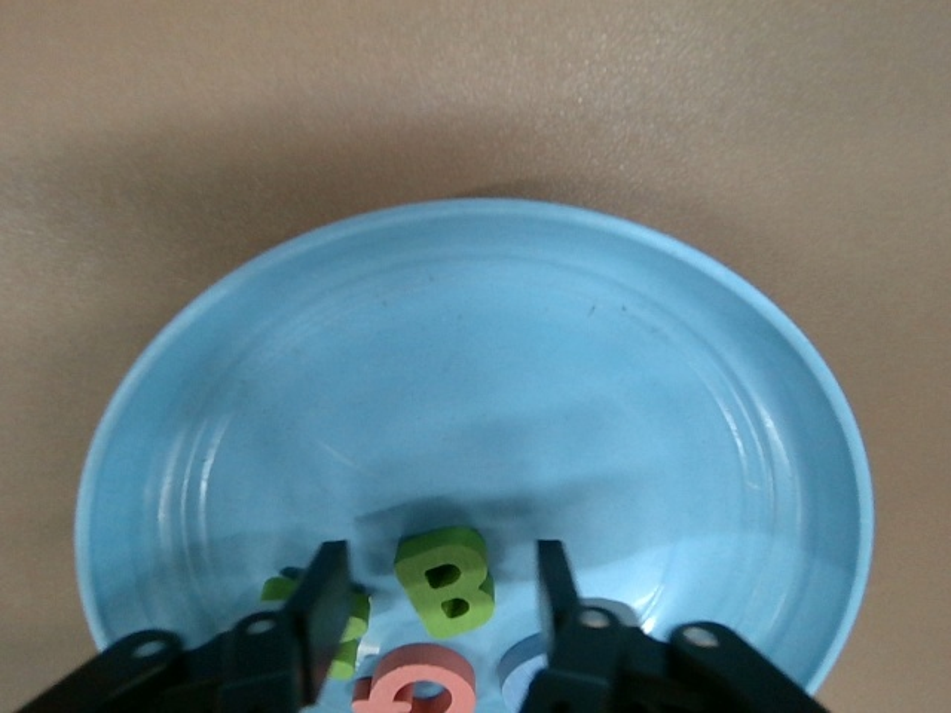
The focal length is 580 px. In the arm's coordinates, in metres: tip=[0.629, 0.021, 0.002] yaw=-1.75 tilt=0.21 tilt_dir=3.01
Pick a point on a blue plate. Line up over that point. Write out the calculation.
Blue plate: pixel (523, 372)
Spot straight below the gripper: (441, 568)
Error right in the image ≈ 0.023 m
Error up in the image ≈ 0.058 m
Image right, in the arm's axes = (cos(yaw), sin(yaw)) = (cos(-1.75), sin(-1.75)) = (-0.178, -0.984)
Image up, in the arm's axes = (-sin(yaw), cos(yaw)) = (0.984, -0.178)
Move = error right · image right + error up · image up = 0.023 · (-0.178, -0.984) + 0.058 · (0.984, -0.178) = (0.053, -0.033) m
New position = tip + move = (0.629, 0.021) + (0.053, -0.033) = (0.682, -0.012) m
Length of the move = √(0.053² + (-0.033)²) = 0.062 m
Already lined up (within 0.02 m)? 0.062 ≥ 0.02, so no
